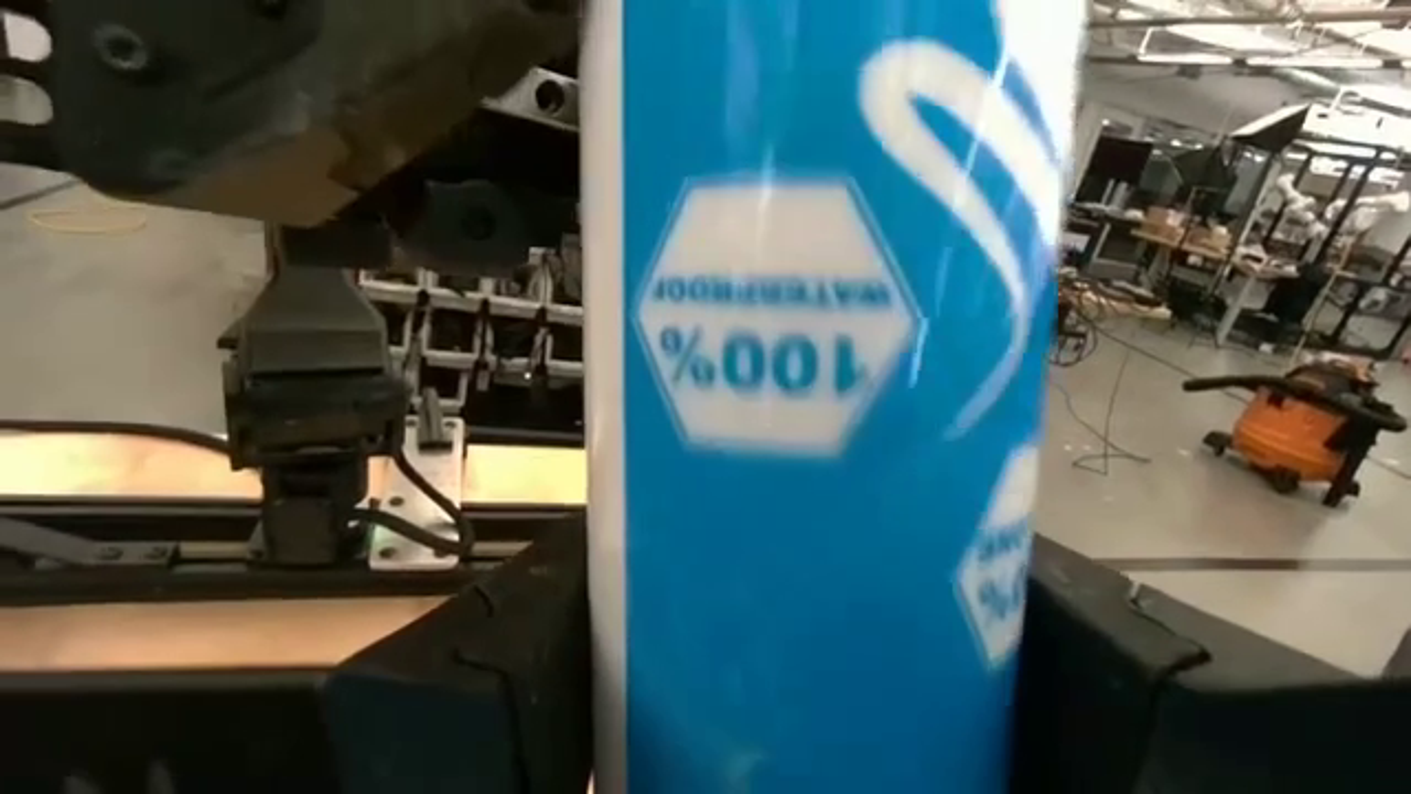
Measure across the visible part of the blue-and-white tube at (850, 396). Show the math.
True span ≈ 4.5 cm
Edge pixels: (589, 396), (1039, 396)
Span in the image = 1039 − 589 = 450 px
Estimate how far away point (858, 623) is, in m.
0.067
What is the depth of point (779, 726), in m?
0.069
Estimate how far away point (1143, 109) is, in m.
4.649
